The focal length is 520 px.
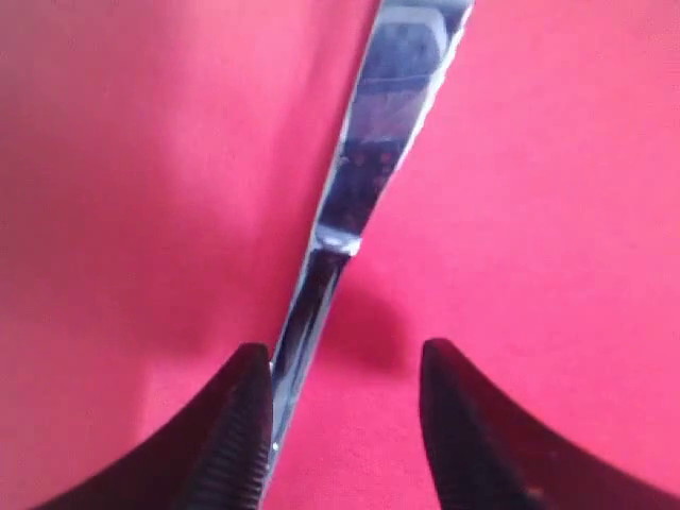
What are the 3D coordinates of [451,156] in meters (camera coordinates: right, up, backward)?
(0.025, 0.017, -0.115)

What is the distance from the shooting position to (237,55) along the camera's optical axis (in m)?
0.115

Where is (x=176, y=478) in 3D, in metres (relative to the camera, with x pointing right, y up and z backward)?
(-0.021, -0.032, -0.068)

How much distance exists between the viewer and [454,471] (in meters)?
0.094

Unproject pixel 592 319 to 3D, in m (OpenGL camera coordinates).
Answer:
(0.058, -0.019, -0.121)

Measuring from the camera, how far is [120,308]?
13.5 cm

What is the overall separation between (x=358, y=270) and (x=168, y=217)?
47 mm

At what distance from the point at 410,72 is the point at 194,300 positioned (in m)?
0.075

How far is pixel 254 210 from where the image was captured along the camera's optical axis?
0.404 feet

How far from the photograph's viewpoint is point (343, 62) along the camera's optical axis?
11.1 cm

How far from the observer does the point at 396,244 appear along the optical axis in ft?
0.397

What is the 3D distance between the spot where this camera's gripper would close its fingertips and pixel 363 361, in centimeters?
1.2

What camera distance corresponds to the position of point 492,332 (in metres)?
0.125

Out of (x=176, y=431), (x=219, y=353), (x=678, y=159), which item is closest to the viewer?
(x=176, y=431)

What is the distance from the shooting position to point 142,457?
0.074 meters

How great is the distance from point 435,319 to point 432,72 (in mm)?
56

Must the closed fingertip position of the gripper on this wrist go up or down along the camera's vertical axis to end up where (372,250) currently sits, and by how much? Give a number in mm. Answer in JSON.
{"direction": "up", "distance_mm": 30}

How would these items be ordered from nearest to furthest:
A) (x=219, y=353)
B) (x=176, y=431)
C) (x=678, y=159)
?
(x=176, y=431), (x=678, y=159), (x=219, y=353)

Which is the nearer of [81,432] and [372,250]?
[372,250]

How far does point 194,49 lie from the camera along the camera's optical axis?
0.379ft

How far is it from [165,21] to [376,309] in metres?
0.080

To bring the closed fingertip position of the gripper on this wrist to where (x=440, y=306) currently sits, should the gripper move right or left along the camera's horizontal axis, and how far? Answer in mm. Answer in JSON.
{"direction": "right", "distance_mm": 23}

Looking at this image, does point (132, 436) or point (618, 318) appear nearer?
point (618, 318)

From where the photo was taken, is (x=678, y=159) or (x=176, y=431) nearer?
(x=176, y=431)

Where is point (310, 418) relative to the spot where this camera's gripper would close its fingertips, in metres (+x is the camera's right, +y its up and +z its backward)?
(-0.009, -0.014, -0.017)

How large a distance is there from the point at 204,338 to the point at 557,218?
90mm
